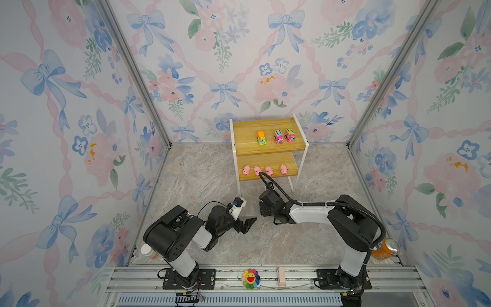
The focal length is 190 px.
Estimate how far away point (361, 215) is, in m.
0.508
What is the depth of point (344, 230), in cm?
49.3
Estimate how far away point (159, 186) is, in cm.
103.9
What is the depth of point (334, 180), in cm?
105.2
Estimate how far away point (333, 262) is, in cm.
80.3
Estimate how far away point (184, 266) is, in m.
0.599
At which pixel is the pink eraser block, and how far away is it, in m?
(282, 280), 0.727 m
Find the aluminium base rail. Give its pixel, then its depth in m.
(300, 290), 0.737 m
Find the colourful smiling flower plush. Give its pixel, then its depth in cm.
(250, 277), 75.6 cm
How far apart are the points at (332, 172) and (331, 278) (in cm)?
54.8
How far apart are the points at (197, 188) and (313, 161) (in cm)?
68.3
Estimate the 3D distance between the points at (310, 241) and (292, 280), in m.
0.180
